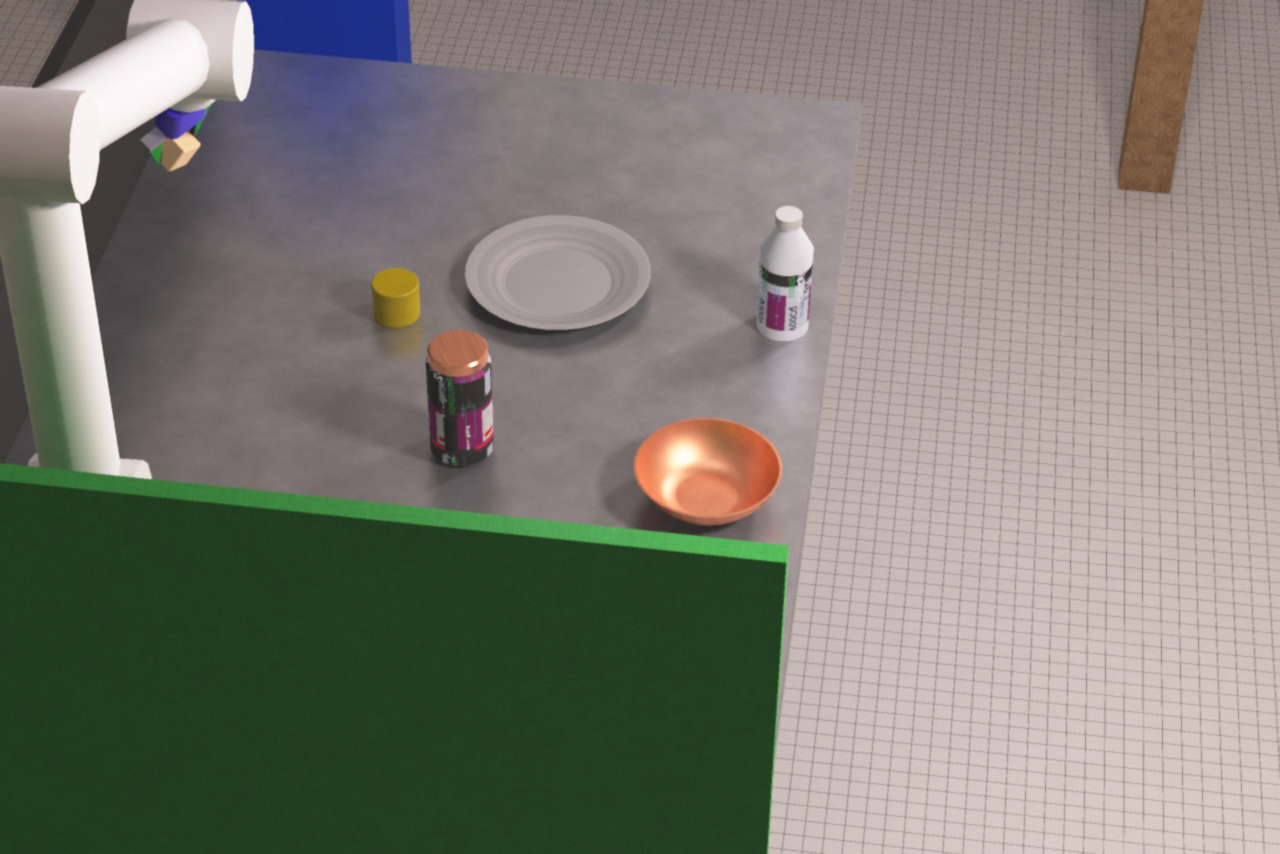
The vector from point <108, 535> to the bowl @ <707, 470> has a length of 0.9 m.
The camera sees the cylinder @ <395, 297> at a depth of 3.0 m.
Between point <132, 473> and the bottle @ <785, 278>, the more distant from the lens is the bottle @ <785, 278>.
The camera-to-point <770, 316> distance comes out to 3.0 m.
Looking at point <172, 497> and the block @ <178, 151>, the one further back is the block @ <178, 151>.
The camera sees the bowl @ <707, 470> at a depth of 2.9 m.
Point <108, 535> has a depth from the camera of 2.2 m.
